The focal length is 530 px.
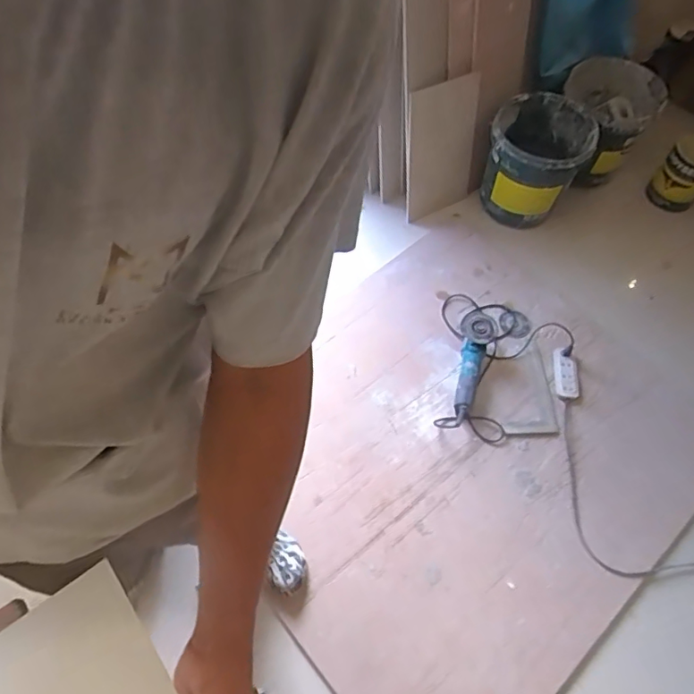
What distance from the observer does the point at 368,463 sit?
1388 millimetres

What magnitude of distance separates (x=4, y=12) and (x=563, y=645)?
4.613 feet

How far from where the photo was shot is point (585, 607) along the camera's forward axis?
120.9 cm

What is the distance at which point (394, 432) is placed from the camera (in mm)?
1430

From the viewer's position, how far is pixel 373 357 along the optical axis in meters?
1.520

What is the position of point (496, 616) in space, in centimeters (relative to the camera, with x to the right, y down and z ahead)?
(34.6, 62.2, 121.5)

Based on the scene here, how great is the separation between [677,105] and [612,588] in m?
1.617

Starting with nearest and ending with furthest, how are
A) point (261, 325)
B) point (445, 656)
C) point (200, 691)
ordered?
point (261, 325) < point (200, 691) < point (445, 656)

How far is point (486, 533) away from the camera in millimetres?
1299

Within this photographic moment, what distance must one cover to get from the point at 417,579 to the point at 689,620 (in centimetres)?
62.9

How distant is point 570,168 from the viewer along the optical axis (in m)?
1.520

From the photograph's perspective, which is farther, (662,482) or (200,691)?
(662,482)

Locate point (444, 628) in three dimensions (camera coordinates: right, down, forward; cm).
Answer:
(22.3, 64.8, 121.2)

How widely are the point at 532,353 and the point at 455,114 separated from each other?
0.787 m

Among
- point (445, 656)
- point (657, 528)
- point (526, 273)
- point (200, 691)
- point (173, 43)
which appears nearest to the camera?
point (173, 43)

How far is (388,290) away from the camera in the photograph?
1678 millimetres

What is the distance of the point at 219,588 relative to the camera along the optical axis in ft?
1.420

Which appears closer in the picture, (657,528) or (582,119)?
(657,528)

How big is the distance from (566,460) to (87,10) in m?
1.432

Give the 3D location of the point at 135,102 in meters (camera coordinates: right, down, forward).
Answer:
(-0.078, -0.091, 0.195)

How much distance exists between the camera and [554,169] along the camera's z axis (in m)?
1.508

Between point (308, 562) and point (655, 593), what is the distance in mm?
825

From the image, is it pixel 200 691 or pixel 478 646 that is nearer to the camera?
pixel 200 691
